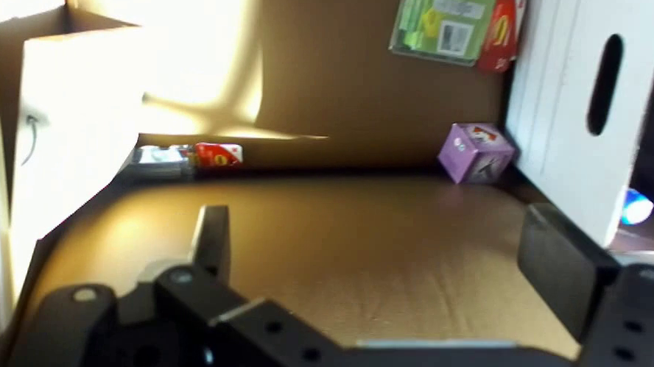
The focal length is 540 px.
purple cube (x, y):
(475, 154)
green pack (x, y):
(442, 18)
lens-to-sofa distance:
No sofa in this image.
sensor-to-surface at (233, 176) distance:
69.6cm.
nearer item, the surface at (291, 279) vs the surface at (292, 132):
The surface at (291, 279).
